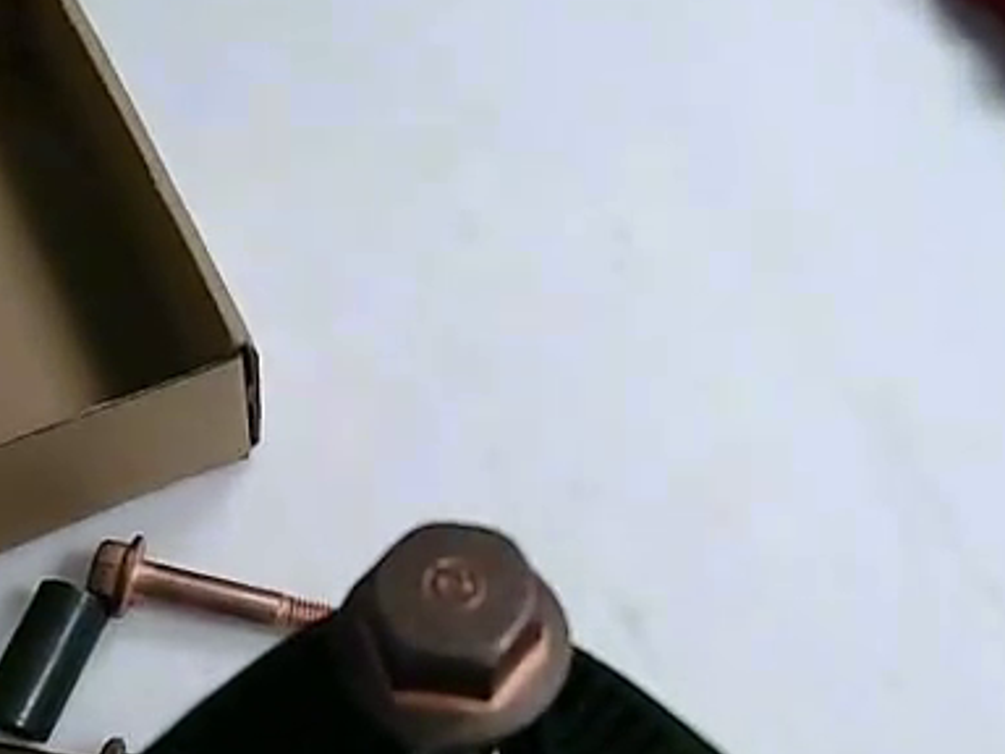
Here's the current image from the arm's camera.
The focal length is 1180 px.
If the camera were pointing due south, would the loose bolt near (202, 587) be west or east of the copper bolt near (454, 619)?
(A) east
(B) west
A
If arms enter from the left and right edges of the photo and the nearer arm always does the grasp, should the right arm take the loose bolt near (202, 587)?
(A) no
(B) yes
A
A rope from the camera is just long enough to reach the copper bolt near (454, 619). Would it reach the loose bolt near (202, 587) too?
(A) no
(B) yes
A
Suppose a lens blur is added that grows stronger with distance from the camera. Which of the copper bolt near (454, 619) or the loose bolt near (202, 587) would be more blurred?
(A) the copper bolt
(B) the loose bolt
B
